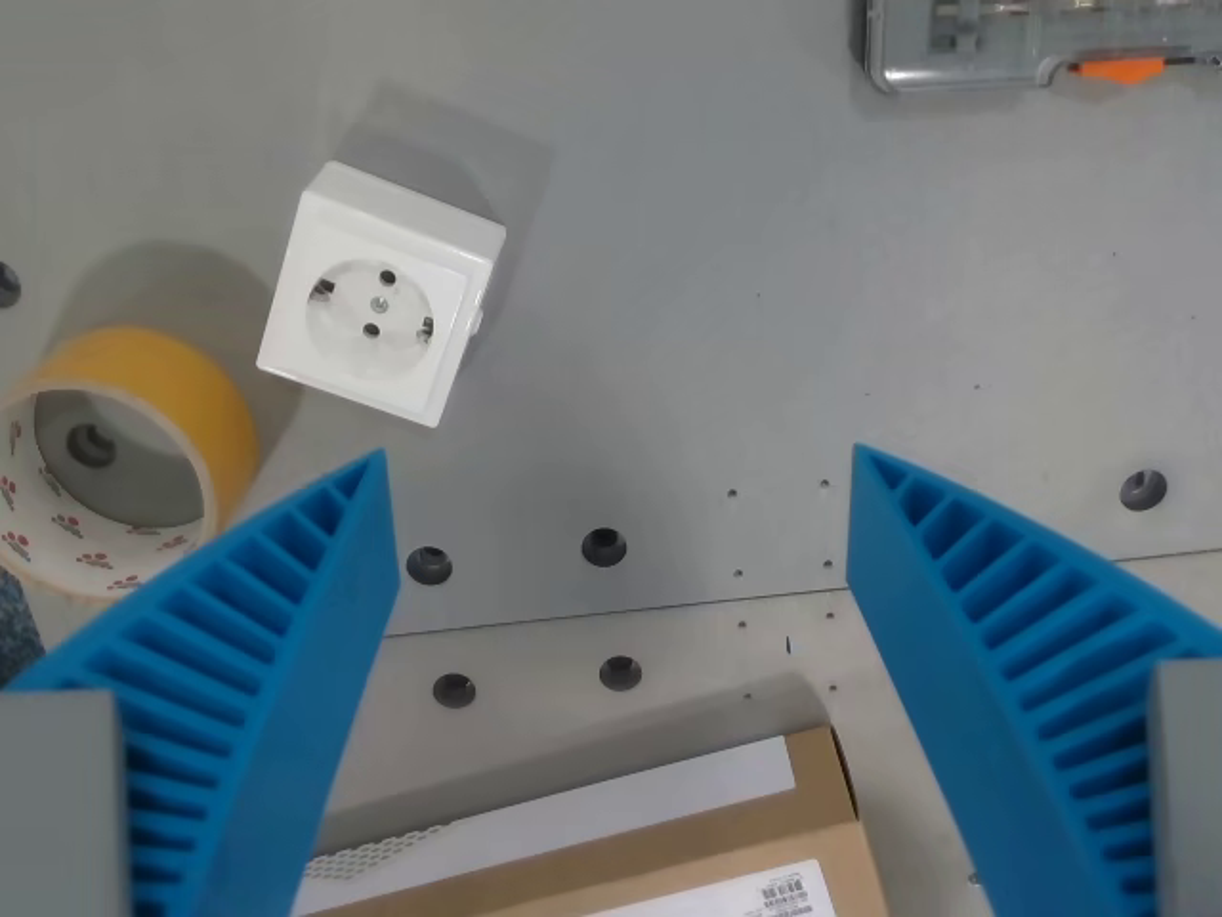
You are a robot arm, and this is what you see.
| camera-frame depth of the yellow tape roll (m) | 0.417 |
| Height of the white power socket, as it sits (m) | 0.049 |
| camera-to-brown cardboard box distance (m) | 0.445 |
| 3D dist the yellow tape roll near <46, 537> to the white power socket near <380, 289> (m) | 0.156 |
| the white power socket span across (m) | 0.062 |
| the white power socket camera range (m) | 0.379 |
